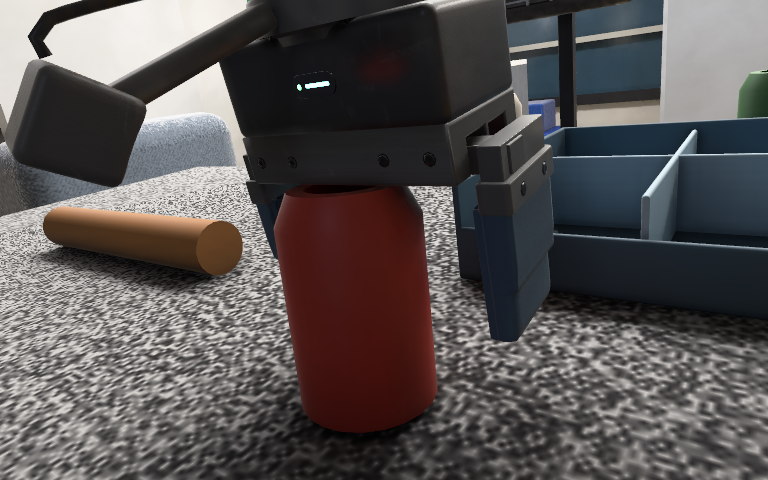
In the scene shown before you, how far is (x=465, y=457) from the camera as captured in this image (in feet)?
0.551

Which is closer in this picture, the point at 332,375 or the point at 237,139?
the point at 332,375

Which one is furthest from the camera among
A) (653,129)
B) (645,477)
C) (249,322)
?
(653,129)

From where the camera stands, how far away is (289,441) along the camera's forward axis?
187mm

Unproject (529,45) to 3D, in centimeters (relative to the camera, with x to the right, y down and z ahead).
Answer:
(146.3, -195.6, 511.5)

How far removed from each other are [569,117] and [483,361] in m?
2.610

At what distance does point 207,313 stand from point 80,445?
0.377 ft

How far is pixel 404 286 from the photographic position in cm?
17.5

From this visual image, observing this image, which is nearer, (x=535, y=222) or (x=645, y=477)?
(x=645, y=477)

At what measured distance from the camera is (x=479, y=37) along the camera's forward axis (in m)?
0.161

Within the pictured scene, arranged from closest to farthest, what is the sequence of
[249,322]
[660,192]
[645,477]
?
[645,477]
[660,192]
[249,322]

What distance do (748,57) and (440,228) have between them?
367.9 centimetres

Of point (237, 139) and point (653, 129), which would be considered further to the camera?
point (237, 139)

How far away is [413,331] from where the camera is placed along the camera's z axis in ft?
0.594

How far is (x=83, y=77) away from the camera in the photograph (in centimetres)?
11.9

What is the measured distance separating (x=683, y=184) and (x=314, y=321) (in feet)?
0.831

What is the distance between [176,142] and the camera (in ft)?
7.661

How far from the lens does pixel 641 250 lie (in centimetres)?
24.1

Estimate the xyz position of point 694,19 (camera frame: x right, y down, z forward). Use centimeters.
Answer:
(197.3, -140.1, 323.2)

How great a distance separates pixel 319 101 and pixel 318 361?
0.090 meters

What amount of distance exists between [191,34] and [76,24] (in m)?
0.840

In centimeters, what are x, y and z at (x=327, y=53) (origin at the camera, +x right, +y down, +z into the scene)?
(-1.8, -5.9, 16.2)

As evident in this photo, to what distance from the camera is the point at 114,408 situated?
22.4 centimetres
